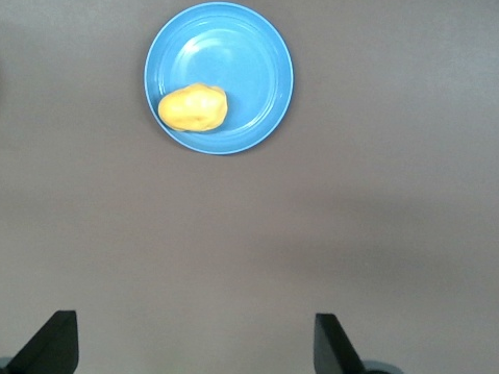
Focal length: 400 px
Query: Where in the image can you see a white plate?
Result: not visible
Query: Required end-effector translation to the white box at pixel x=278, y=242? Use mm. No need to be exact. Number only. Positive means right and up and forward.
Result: not in view
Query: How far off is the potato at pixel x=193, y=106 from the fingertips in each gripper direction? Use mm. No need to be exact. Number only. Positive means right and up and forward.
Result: [-28, 106, 365]
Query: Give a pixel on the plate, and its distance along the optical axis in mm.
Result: x=241, y=55, 550 mm
